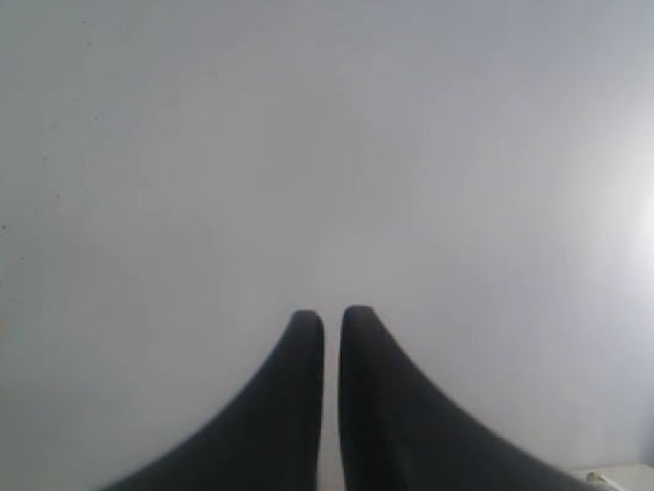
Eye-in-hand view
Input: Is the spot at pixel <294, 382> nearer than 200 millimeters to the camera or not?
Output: Yes
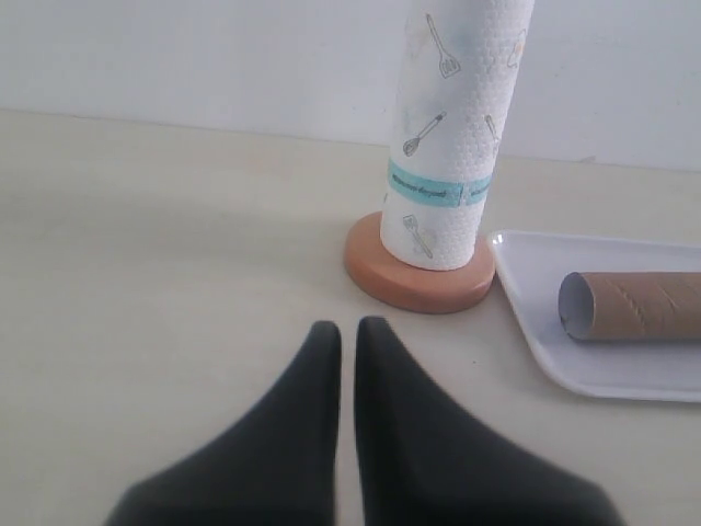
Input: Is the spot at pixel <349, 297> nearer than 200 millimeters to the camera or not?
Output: No
